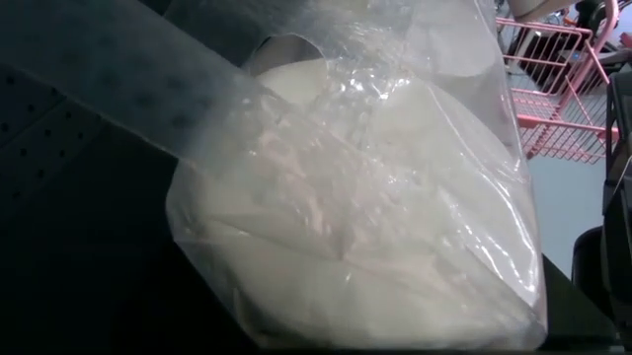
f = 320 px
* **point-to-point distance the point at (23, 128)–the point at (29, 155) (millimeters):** 23
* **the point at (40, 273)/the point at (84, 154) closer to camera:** point at (40, 273)
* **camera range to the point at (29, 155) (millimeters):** 276
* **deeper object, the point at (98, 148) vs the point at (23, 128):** point at (98, 148)
